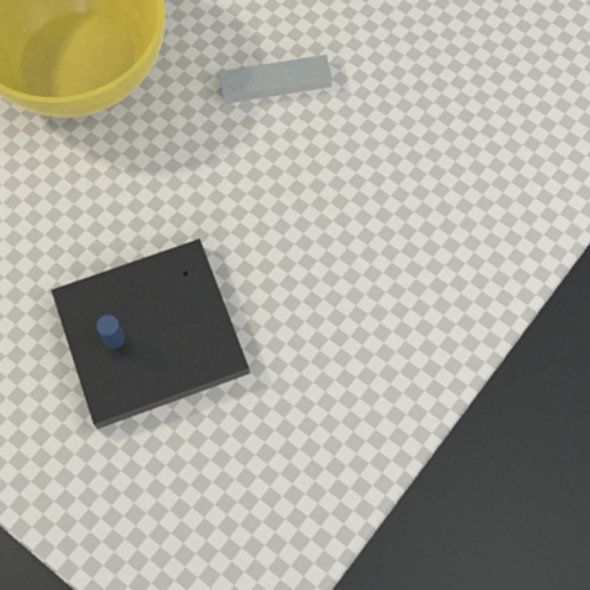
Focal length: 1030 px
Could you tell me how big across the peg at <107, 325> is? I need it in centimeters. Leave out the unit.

1.6

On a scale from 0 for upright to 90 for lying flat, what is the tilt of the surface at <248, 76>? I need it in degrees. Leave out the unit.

90

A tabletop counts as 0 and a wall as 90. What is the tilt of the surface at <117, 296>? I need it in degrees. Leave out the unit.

0

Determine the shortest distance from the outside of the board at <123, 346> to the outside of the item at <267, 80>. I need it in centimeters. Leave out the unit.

13.7

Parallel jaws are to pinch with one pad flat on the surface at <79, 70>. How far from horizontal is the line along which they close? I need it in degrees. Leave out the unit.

90

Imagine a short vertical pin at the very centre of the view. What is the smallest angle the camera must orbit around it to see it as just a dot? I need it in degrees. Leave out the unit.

22

